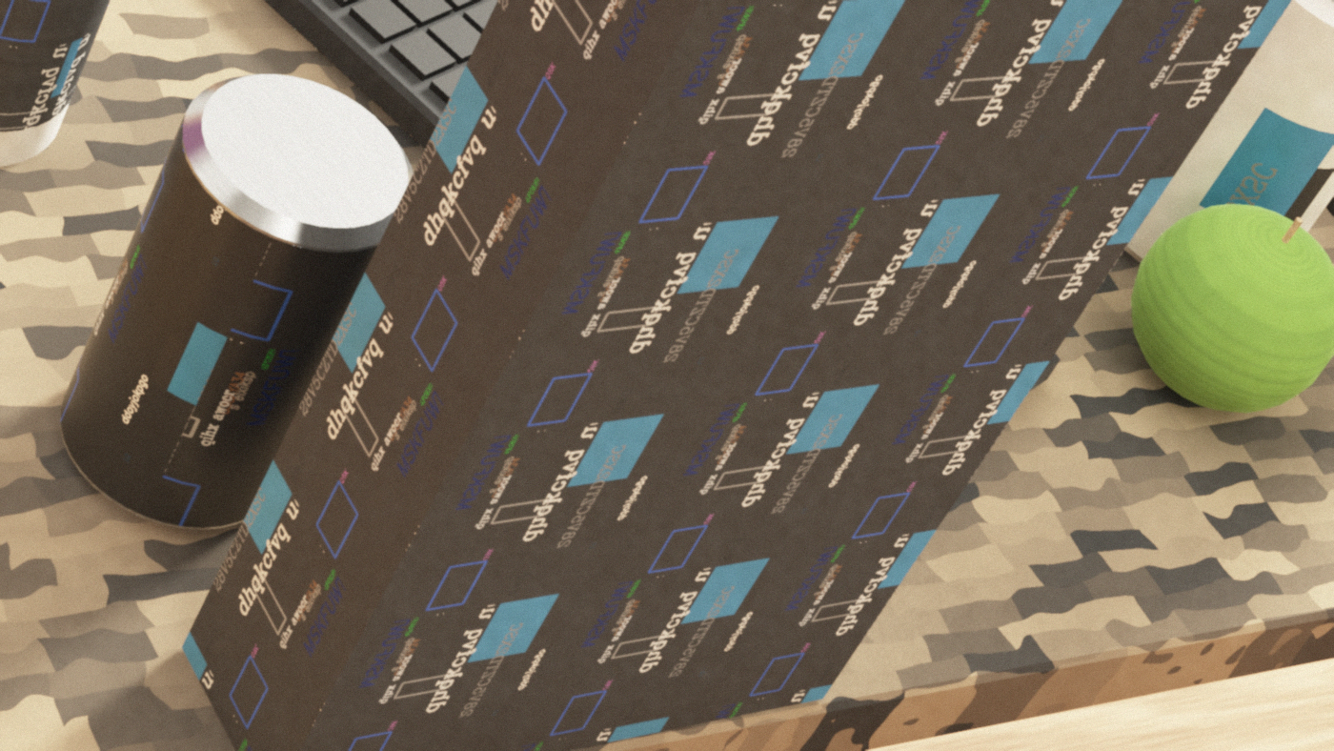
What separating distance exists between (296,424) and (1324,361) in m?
0.44

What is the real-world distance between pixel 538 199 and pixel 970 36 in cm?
10.8

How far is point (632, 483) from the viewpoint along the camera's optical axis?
3.140 ft

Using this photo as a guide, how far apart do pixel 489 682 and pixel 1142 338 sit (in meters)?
0.35

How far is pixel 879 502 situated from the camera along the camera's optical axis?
1032mm

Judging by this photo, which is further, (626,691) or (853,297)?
(626,691)

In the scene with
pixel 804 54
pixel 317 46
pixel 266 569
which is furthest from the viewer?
pixel 317 46

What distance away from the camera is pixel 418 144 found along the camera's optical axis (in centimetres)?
121.6

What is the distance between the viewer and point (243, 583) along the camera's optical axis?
3.260ft

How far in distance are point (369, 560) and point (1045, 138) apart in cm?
20.0

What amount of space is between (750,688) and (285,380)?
0.555 ft

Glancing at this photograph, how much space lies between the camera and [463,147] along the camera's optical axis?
889mm

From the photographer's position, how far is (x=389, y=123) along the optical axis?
1.22 meters

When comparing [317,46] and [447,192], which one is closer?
[447,192]

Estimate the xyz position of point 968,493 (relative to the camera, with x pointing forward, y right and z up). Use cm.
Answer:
(120.5, 9.7, -3.8)

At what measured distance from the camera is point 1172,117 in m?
0.95

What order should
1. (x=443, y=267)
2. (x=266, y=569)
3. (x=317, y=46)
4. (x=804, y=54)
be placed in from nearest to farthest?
1. (x=804, y=54)
2. (x=443, y=267)
3. (x=266, y=569)
4. (x=317, y=46)

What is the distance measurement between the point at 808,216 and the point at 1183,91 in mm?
110

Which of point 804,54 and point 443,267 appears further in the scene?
point 443,267

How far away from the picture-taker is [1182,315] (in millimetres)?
1249

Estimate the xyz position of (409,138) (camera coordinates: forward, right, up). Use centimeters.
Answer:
(121.6, -8.4, 7.7)

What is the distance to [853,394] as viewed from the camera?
0.98 metres

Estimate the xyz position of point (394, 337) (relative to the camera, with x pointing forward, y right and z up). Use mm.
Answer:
(922, -67, 9)
